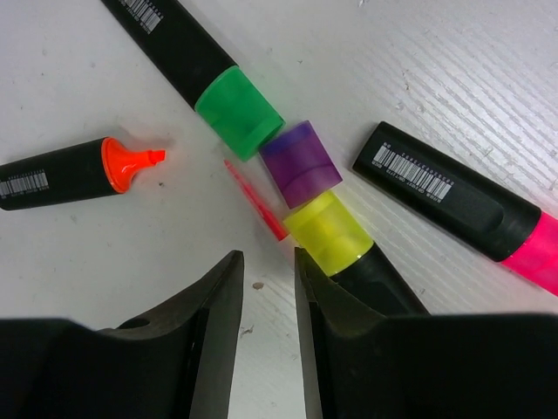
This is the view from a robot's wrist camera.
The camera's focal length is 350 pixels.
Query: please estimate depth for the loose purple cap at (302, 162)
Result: Around 14.4 centimeters.
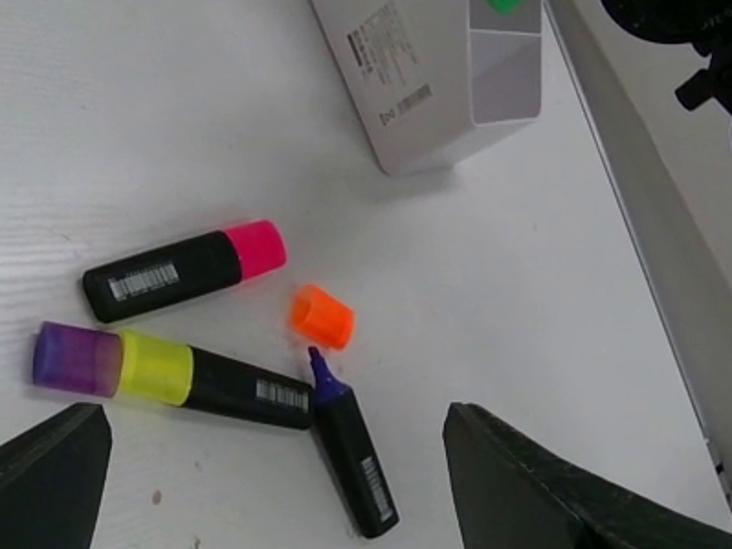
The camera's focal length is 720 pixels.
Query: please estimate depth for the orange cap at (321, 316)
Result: Around 36.8 centimeters.
